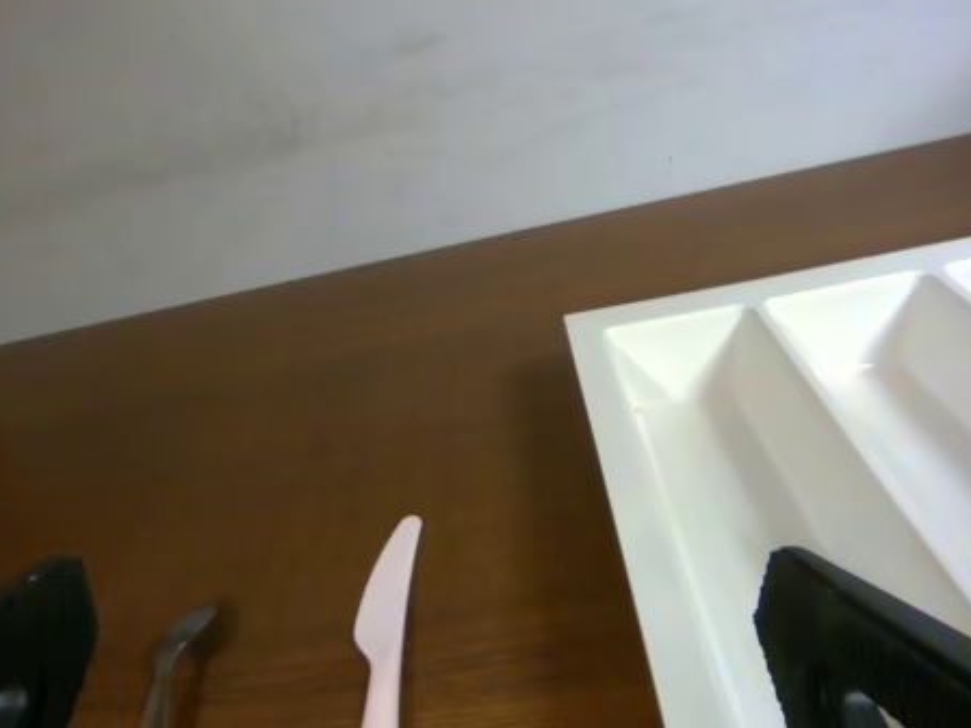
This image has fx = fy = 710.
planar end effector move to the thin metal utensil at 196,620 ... Left: 4 inches, down: 7 inches
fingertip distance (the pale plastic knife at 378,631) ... 8 inches
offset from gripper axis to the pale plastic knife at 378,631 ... Left: 1 inch, down: 6 inches
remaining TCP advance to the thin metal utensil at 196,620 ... 6 inches
